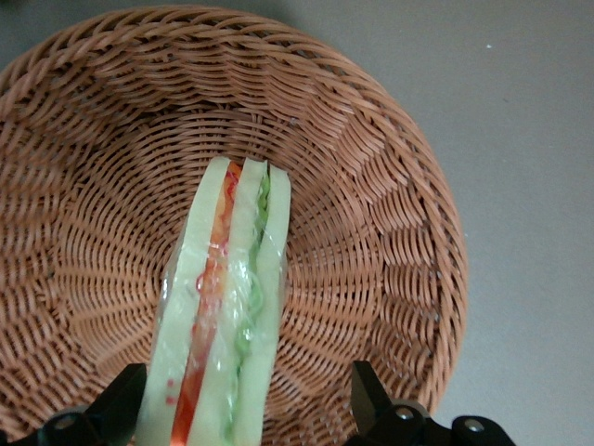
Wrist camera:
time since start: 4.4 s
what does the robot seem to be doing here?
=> picking up or placing a wrapped sandwich
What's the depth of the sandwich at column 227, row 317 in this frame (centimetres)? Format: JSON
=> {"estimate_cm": 14.4}
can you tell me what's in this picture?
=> a wrapped sandwich sits in a round brown wicker basket on a grey surface, with black gripper fingers at the bottom edge.
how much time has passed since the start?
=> 4.4 seconds
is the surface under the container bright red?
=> no, the surface is grey.
